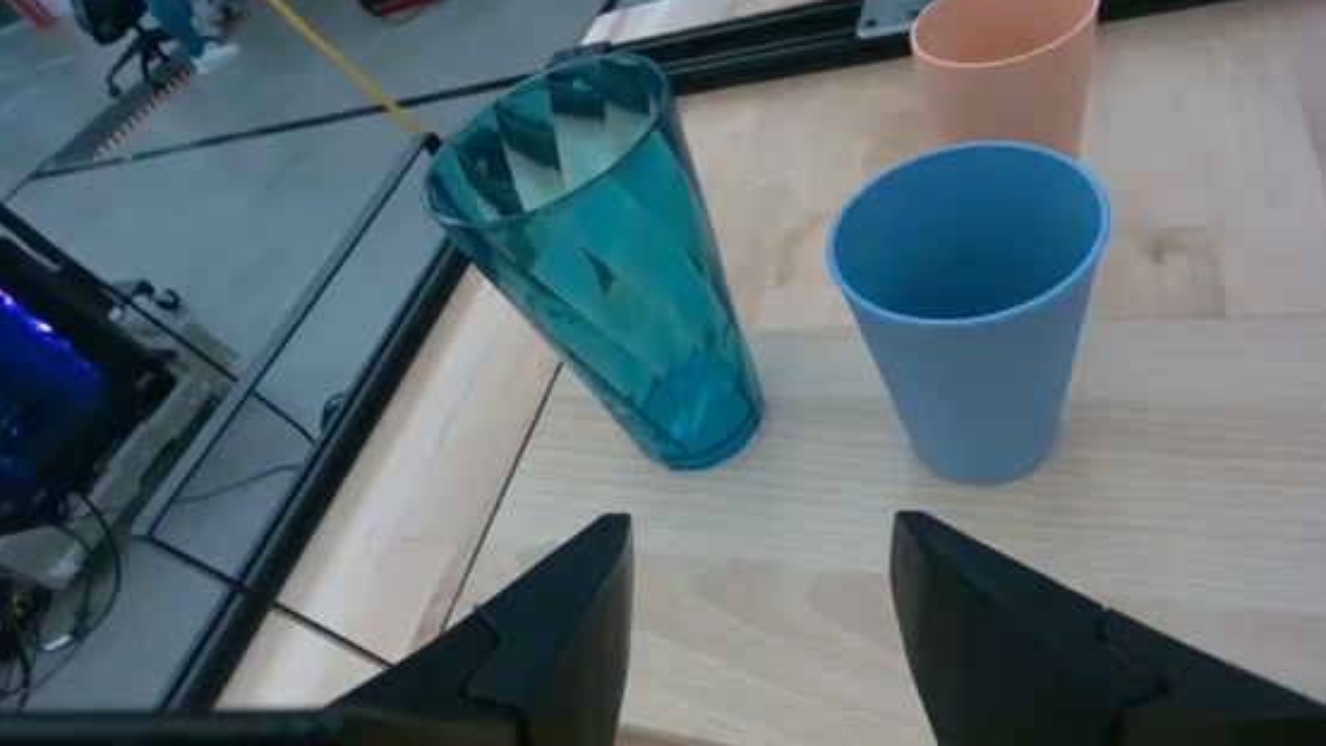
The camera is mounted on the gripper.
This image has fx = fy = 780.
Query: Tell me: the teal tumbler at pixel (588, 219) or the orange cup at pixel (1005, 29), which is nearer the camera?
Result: teal tumbler
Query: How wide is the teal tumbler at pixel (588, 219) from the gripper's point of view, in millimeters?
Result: 75
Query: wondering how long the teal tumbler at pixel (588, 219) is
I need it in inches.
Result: 6.0
